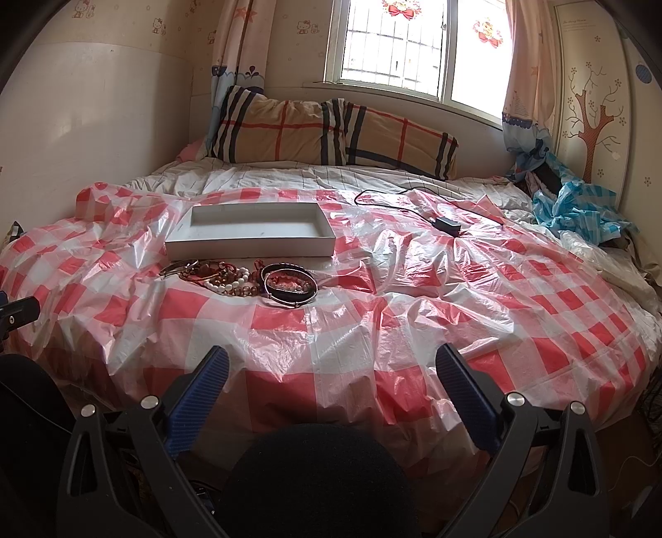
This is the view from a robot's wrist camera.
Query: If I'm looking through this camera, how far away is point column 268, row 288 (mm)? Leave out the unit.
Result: 315
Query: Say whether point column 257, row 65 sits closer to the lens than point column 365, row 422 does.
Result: No.
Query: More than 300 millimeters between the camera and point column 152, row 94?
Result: Yes.
